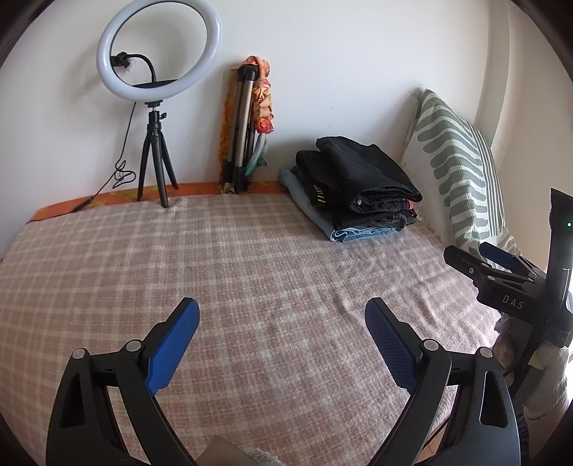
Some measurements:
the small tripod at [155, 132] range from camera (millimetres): 353
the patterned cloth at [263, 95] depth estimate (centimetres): 38.8
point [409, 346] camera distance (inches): 2.6
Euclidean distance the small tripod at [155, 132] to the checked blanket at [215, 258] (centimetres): 28.6
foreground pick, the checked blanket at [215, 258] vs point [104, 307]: point [104, 307]
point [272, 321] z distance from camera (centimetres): 26.6
